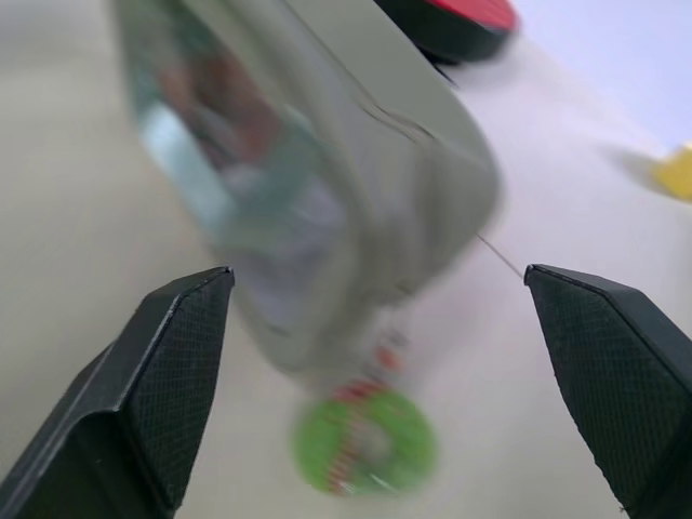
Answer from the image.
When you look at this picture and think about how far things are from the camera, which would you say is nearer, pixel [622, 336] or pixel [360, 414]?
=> Pixel [622, 336].
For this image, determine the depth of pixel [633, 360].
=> ~6.6 cm.
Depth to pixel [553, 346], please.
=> ~9.1 cm.
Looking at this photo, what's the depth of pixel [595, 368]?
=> ~7.5 cm.
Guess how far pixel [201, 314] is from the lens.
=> ~8.2 cm.
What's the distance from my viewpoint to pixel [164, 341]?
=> ~6.6 cm.
